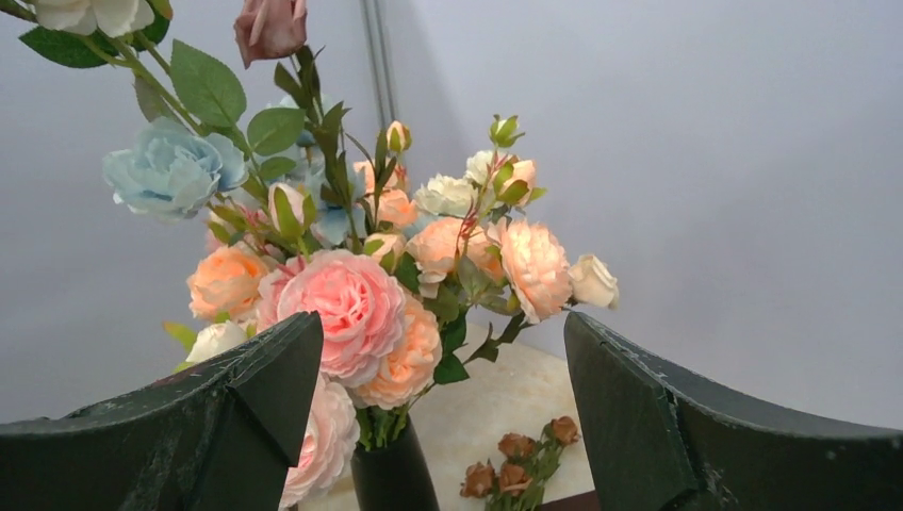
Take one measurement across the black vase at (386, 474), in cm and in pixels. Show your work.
True size ≈ 7.7 cm
Opposite edges: (355, 484), (424, 464)
Size in pixels = √((424 - 355)² + (484 - 464)²) = 72 px
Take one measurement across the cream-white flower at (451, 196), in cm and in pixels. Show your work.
True size ≈ 5.3 cm
Opposite edges: (418, 191), (475, 201)
Size in pixels = √((475 - 418)² + (201 - 191)²) = 58 px
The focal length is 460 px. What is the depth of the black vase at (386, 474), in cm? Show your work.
Depth = focal length · true size / size in pixels = 460 · 7.7 / 72 = 49.2 cm
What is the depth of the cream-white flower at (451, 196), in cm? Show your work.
Depth = focal length · true size / size in pixels = 460 · 5.3 / 58 = 42.0 cm
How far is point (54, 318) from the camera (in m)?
0.603
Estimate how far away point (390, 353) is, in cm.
28.4
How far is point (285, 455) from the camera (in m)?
0.115
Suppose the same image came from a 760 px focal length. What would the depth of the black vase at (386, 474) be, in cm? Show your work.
Depth = focal length · true size / size in pixels = 760 · 7.7 / 72 = 81.3 cm
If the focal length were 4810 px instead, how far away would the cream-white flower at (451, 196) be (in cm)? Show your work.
Depth = focal length · true size / size in pixels = 4810 · 5.3 / 58 = 439.5 cm
